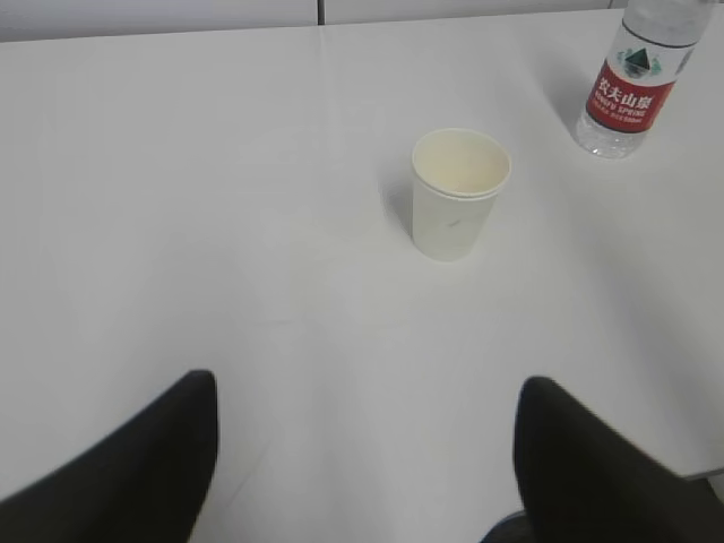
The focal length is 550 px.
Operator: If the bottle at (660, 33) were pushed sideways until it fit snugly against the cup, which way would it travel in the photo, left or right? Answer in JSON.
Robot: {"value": "left"}
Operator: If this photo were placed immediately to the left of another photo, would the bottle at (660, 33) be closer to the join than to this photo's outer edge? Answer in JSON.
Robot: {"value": "yes"}
